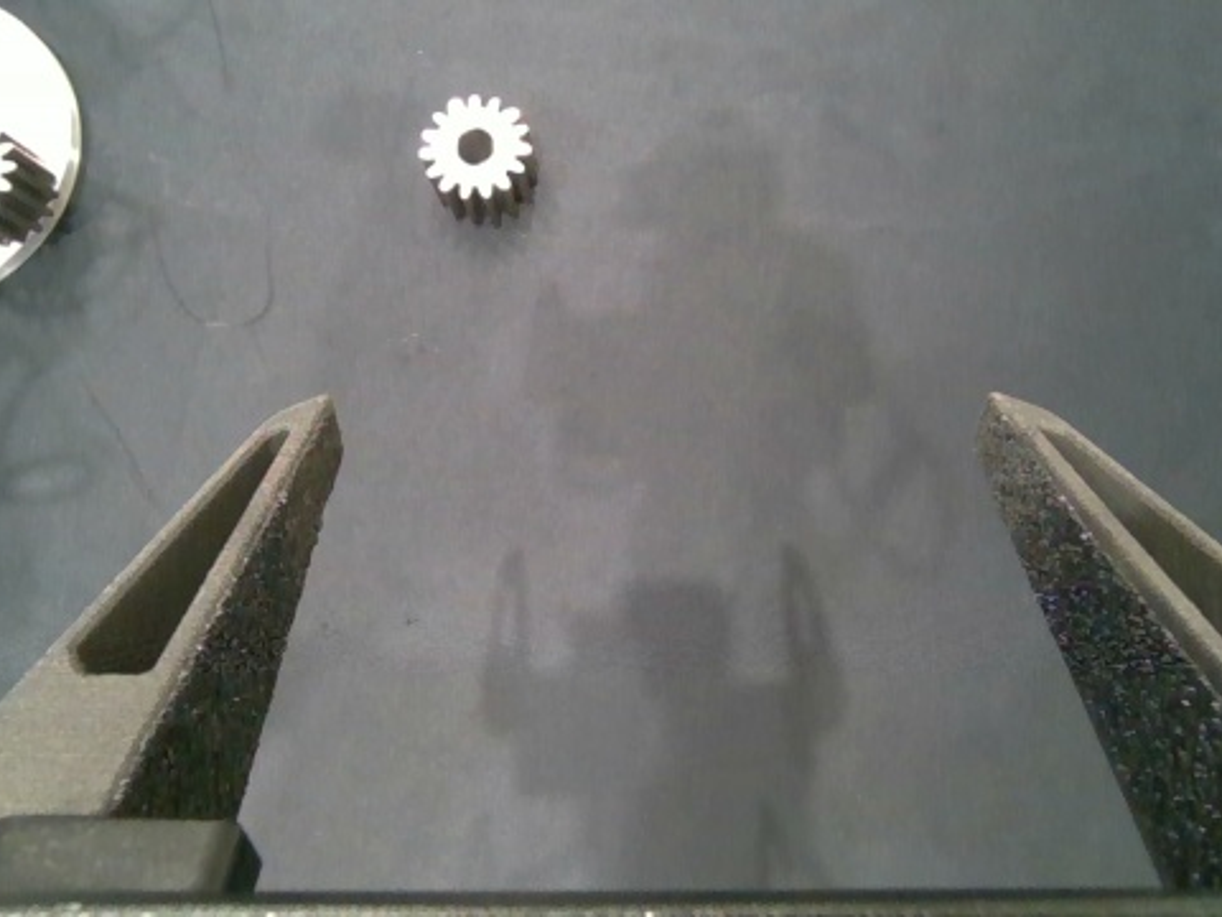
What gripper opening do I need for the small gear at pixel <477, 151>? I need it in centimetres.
3.9 cm
